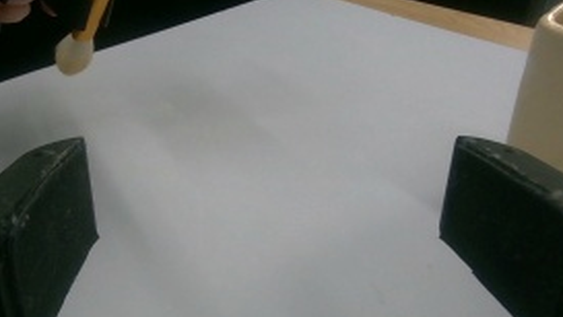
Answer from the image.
Which is nearer in depth, the surface at (x=215, y=126) or the surface at (x=234, y=46)? The surface at (x=215, y=126).
Has the surface at (x=487, y=301) got more than 40 centimeters of space between it and the camera? No.
how far between the surface at (x=166, y=11) and the surface at (x=192, y=155)
Round it. About 52 centimeters.
What's the spatial distance between the surface at (x=477, y=106) and the surface at (x=487, y=301)? Round it. About 19 centimeters.
please estimate depth for the surface at (x=477, y=106)
Round it. About 37 centimeters.
What's the camera depth reading for the surface at (x=192, y=155)? Round it. About 36 centimeters.
Please report the distance between the lens and the surface at (x=330, y=132). Round it. About 36 centimeters.
For this image, determine the depth of the surface at (x=166, y=11). Round it. About 78 centimeters.
